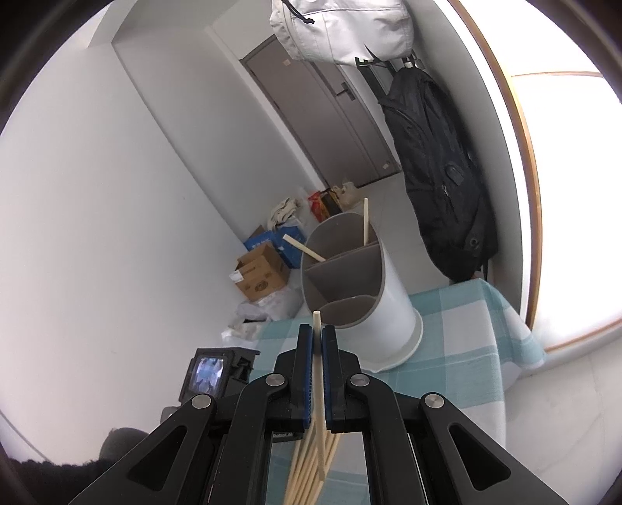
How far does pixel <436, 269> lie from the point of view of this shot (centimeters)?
Somewhere near 96.3 centimeters.
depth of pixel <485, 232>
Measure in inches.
Maybe 15.4 inches.
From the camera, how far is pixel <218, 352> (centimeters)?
The depth is 24.0 centimeters.
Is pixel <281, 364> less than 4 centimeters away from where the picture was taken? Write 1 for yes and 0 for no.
0
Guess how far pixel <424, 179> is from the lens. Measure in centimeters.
37.5 centimeters.
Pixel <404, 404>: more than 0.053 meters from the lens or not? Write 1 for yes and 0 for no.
1
